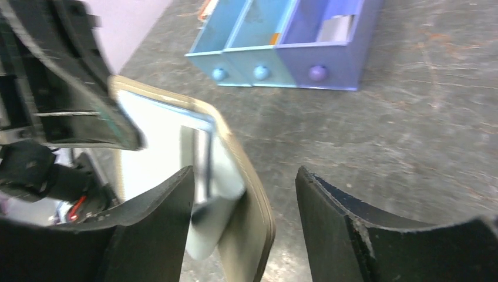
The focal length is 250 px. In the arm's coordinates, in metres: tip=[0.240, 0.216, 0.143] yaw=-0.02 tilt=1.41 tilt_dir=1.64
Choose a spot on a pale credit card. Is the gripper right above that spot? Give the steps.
Pale credit card: at (219, 197)
Where the gripper would land: (245, 170)
Error right in the picture ≈ -0.016 m
Error up in the picture ≈ -0.014 m
Picture right, in the arm's axes = (cos(yaw), sin(yaw)) = (cos(-0.02), sin(-0.02)) = (1.000, -0.020)
Picture up, in the arm's axes = (-sin(yaw), cos(yaw)) = (0.020, 1.000)
Move = error right × picture right + error up × picture up = -0.016 × (1.000, -0.020) + (-0.014) × (0.020, 1.000) = (-0.016, -0.014) m
New position = tip + move = (0.240, 0.216) + (-0.016, -0.014) = (0.224, 0.202) m
Distance to move = √((-0.016)² + (-0.014)²) = 0.021 m
Lined up (within 0.02 m)? 0.021 ≥ 0.02, so no
